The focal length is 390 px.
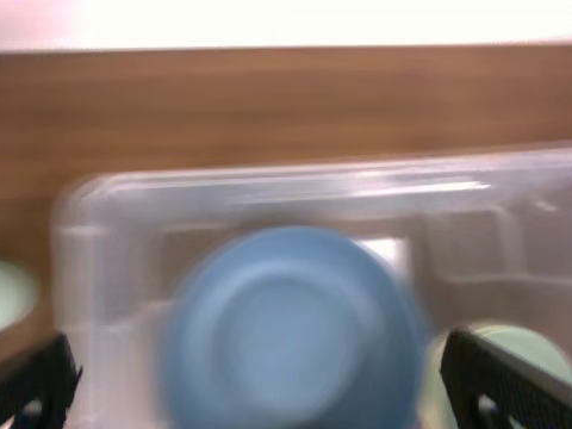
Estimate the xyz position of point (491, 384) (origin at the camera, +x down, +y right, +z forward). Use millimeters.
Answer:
(34, 41, 79)

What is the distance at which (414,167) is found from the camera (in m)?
0.25

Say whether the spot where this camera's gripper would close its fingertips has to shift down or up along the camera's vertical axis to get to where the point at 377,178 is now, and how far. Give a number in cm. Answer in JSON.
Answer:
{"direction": "up", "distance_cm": 5.7}

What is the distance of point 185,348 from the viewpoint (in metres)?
0.29

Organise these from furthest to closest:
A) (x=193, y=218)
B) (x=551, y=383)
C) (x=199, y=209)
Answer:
(x=193, y=218) > (x=199, y=209) > (x=551, y=383)

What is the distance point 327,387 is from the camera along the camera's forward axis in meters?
0.33

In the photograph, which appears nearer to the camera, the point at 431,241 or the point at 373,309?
the point at 373,309

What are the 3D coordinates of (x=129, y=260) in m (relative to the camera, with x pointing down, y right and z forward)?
(0.035, -0.120, 0.290)

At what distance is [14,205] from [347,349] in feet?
1.09

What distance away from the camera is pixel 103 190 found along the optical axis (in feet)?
0.74

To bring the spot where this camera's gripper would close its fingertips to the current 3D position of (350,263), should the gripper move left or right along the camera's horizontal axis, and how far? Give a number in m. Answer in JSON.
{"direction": "right", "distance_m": 0.059}

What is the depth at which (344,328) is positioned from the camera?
0.34 m

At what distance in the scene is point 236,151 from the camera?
1.248 ft

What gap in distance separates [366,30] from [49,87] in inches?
12.69

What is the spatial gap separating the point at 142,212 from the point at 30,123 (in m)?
0.19

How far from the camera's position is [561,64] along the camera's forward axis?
1.437 feet

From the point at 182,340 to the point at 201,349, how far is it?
23 millimetres

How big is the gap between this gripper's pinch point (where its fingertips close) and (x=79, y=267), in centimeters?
17.3

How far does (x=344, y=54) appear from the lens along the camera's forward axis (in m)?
0.41

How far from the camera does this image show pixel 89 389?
0.707 ft

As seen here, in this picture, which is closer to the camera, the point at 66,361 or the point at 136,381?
the point at 66,361

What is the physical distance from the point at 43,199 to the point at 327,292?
0.28m

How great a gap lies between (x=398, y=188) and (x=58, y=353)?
24.2cm

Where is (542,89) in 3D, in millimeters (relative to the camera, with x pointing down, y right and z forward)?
(-134, 276, 430)

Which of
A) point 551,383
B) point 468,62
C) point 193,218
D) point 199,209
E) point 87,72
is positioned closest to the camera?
point 551,383

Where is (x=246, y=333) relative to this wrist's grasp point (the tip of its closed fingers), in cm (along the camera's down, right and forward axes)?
(6.6, -2.7, 23.1)

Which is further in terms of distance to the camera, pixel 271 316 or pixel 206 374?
pixel 271 316
